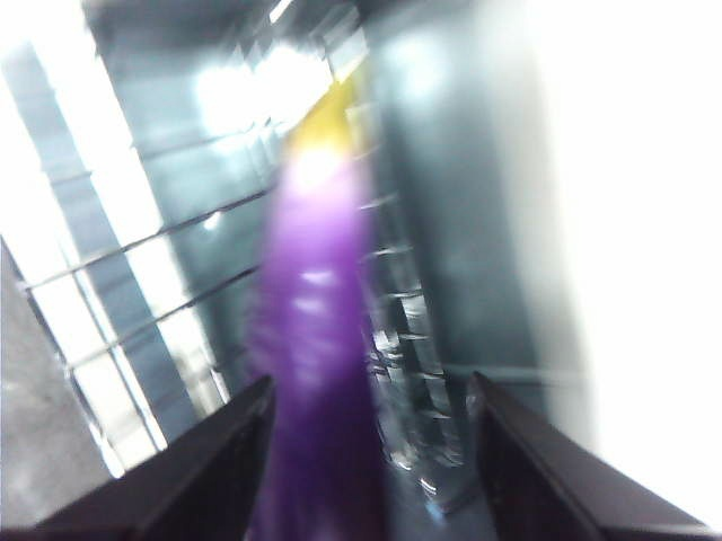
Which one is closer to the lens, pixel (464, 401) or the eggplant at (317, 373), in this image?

the eggplant at (317, 373)

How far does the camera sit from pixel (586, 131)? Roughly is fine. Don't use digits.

six inches

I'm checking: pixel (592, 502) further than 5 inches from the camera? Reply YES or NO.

NO

